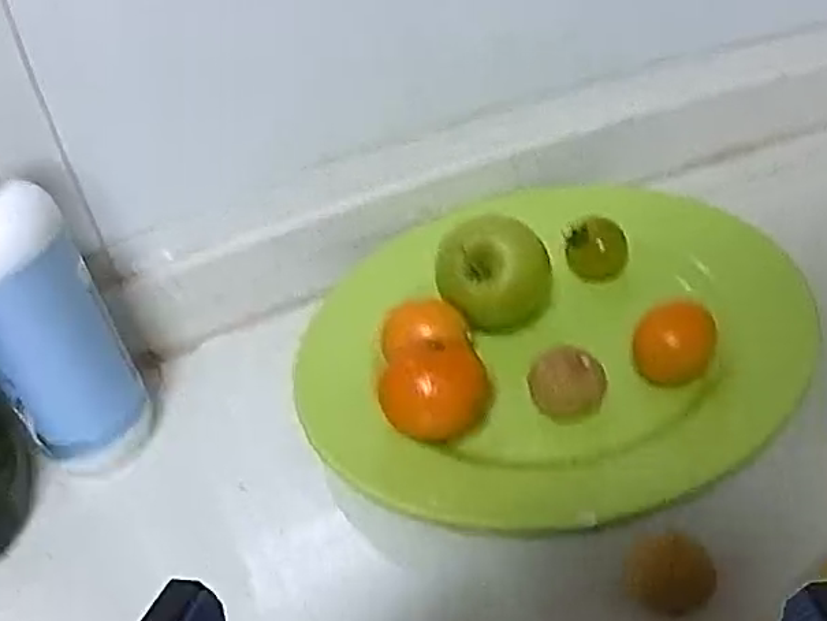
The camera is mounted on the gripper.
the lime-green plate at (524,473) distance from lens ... 0.30 m
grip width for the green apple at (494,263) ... 0.05 m
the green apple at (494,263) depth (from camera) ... 0.35 m
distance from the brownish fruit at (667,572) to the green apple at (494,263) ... 0.16 m
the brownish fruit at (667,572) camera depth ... 0.25 m
